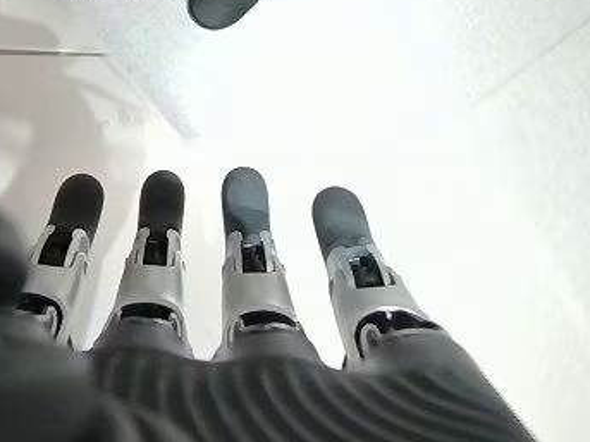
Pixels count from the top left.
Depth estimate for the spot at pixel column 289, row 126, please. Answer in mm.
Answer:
About 589 mm
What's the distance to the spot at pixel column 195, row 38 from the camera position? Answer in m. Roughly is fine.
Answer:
About 0.54 m
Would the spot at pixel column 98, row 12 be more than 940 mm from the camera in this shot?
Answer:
No
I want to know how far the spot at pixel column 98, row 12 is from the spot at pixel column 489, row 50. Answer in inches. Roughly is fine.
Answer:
About 16 in
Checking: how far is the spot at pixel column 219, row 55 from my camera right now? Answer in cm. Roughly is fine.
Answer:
About 55 cm
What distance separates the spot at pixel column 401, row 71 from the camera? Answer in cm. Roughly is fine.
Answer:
About 59 cm
